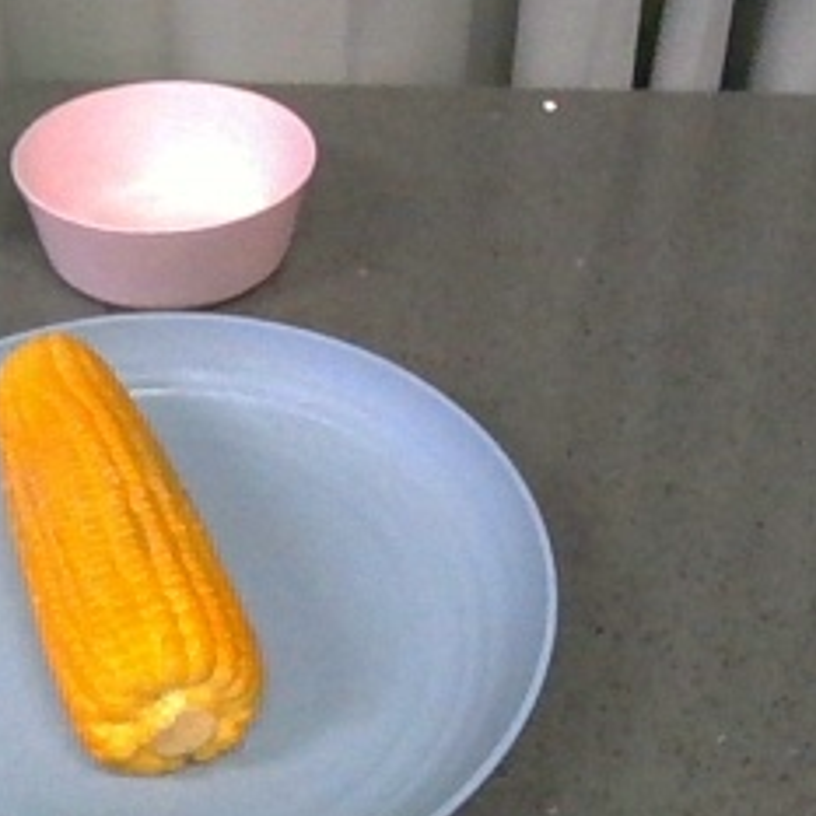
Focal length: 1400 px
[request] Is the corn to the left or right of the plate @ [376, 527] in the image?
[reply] left
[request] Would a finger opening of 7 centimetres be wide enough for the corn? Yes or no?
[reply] yes
